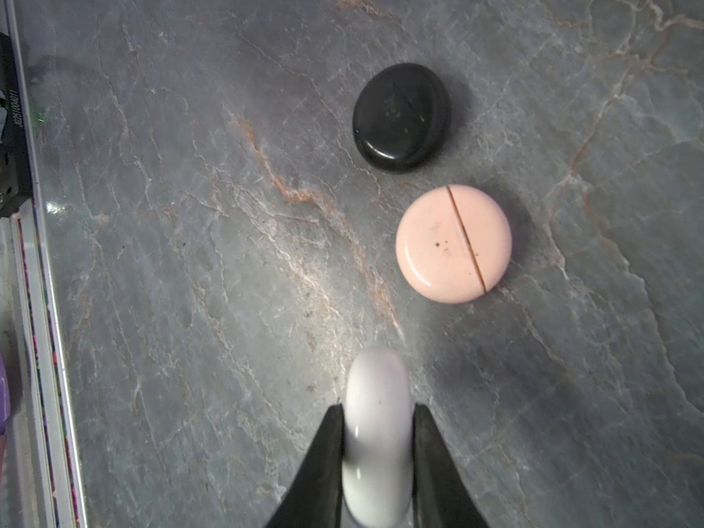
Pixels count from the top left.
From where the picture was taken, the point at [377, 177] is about 0.161 metres away.
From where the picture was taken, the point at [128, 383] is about 0.244 metres away.
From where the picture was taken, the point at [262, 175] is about 0.195 metres away.
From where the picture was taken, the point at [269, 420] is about 0.185 metres away.
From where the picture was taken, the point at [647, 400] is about 0.108 metres away.
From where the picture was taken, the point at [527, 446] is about 0.126 metres away.
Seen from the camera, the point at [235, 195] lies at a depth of 0.205 metres.
